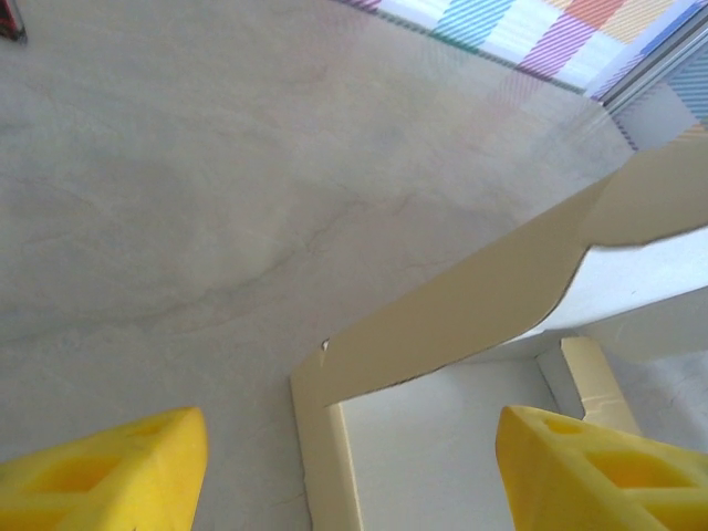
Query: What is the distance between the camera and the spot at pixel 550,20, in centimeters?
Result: 59.5 cm
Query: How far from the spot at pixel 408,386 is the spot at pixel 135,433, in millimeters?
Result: 196 mm
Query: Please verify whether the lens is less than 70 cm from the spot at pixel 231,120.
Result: yes
